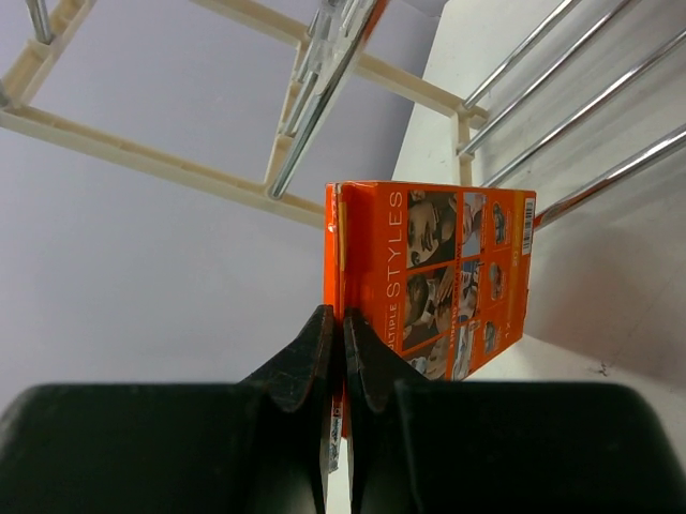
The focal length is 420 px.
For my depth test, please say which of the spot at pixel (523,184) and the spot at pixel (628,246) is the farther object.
spot at pixel (523,184)
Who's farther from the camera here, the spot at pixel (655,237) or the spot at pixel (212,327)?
spot at pixel (212,327)
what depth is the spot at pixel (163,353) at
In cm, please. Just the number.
57.6
